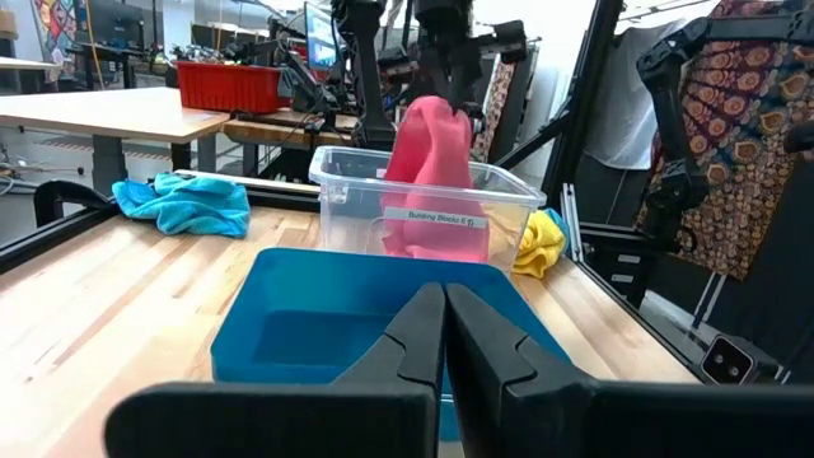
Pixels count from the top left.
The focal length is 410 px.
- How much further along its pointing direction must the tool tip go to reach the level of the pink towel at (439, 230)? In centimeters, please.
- 32.4 cm from the fingertips.
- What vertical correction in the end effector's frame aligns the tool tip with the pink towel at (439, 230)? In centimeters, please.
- Move 9.5 cm down.
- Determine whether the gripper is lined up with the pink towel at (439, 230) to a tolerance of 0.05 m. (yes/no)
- no
